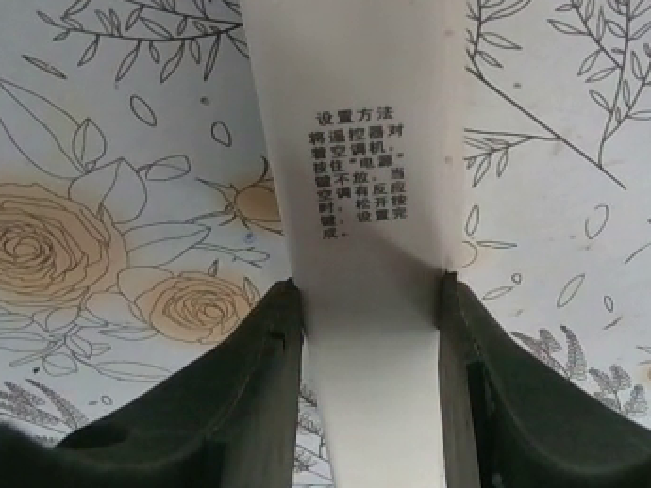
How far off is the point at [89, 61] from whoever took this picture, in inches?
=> It's 5.4in away.
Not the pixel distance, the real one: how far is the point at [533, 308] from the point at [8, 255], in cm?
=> That's roughly 12.8cm.
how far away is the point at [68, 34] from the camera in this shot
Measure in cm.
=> Its depth is about 13.2cm.
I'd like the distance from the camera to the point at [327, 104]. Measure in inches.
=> It's 4.4in away.
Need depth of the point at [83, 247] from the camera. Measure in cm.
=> Roughly 16.9cm from the viewpoint.
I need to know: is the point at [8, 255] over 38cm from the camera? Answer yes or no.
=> no
